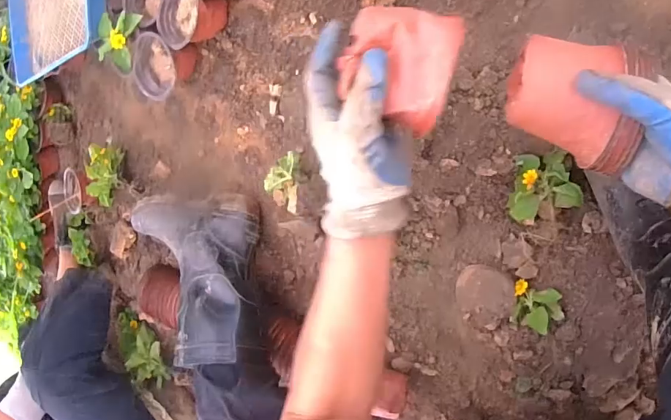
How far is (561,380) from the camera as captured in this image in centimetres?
50.9

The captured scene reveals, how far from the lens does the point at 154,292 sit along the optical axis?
29.28 inches

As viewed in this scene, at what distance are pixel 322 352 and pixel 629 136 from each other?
280 mm

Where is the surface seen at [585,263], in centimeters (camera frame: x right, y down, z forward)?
(28.0, 6.5, 45.1)

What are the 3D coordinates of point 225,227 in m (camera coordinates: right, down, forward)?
(-0.161, 0.026, 0.638)

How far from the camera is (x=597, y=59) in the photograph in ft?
0.84

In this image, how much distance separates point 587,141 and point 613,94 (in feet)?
0.16

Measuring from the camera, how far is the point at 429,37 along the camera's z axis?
0.29 m

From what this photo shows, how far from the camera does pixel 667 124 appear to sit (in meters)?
0.21

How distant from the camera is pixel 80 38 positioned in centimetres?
69.7

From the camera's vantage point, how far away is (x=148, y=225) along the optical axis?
0.69 m

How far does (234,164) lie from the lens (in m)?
0.68

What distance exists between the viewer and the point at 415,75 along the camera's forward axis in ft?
0.99

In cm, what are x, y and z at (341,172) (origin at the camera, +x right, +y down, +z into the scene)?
(0.4, -2.7, 32.6)

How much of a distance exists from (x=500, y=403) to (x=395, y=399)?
6.27 inches

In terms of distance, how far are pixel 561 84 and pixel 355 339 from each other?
24.7 cm
